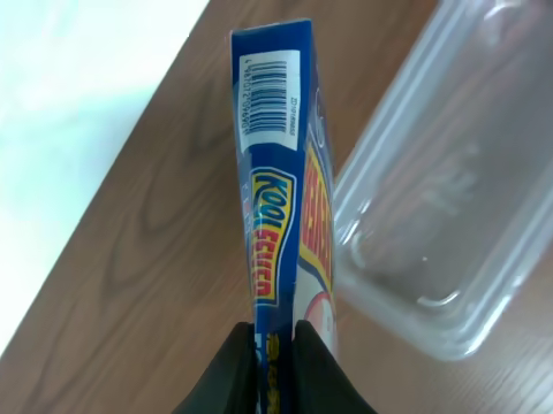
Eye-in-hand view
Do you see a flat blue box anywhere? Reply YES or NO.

YES.

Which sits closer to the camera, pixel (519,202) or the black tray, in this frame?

No black tray in this image.

